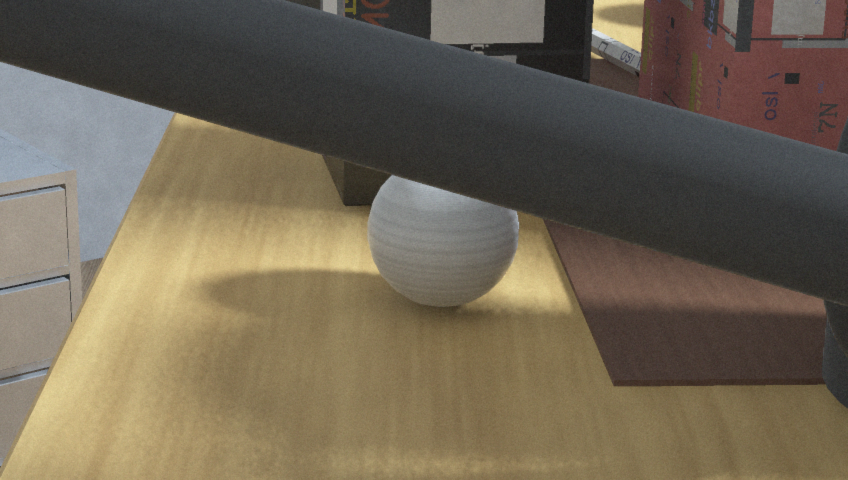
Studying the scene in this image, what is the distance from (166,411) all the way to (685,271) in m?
0.162

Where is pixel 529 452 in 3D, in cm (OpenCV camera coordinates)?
(2.3, 4.6, 38.5)

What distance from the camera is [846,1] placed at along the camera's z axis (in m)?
0.495

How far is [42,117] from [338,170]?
2.588 meters

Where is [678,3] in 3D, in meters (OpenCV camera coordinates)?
(0.081, -0.075, 0.560)

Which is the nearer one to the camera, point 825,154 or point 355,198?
point 825,154

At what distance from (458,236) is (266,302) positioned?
0.190 feet

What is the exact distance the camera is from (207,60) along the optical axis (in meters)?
0.271

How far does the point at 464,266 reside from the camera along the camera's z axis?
446 mm

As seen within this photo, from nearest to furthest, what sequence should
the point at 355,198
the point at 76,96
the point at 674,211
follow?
1. the point at 674,211
2. the point at 355,198
3. the point at 76,96

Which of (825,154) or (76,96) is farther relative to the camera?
(76,96)

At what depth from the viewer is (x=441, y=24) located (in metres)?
0.525

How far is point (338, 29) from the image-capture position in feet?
0.890

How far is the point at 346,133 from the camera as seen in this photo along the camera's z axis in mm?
269

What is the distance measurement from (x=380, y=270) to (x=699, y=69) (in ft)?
0.446

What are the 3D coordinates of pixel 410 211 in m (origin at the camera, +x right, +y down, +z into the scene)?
(-0.003, -0.007, 0.446)

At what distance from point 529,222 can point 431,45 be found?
0.265 m

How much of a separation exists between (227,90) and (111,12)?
22 mm

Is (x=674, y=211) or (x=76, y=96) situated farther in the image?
(x=76, y=96)

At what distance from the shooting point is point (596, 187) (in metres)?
0.261

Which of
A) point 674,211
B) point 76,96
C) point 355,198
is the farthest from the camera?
point 76,96

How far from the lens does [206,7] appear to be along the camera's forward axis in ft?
0.895

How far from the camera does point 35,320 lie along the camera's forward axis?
1912 millimetres
